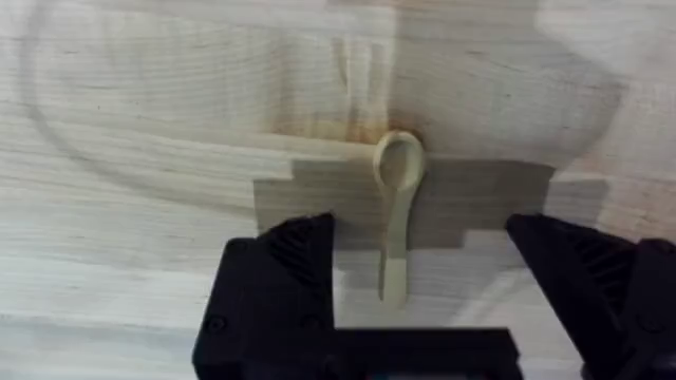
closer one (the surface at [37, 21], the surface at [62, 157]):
The surface at [37, 21].
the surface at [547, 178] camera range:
19.6 cm.
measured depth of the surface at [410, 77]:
17.2 cm.
